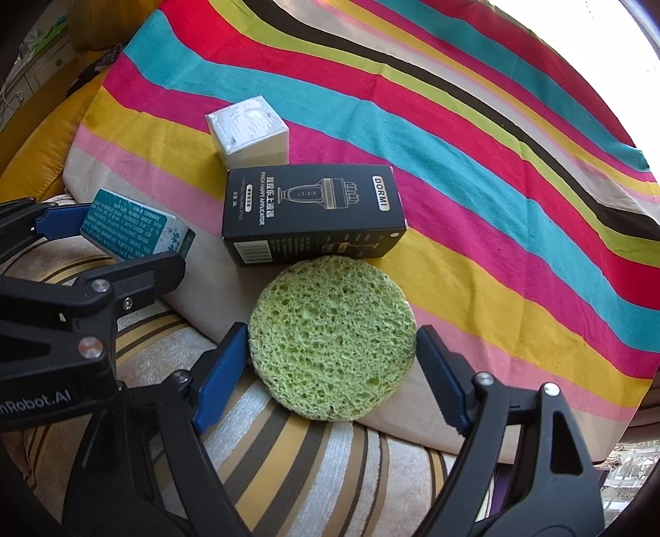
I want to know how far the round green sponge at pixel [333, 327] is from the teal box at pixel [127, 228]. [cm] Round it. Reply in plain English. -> The distance is about 11 cm.
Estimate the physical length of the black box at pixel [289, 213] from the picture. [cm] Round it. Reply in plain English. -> Somewhere around 8 cm.
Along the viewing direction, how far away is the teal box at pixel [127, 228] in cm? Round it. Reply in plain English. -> The depth is 9 cm.
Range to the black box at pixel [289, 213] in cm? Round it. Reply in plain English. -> Roughly 11 cm.
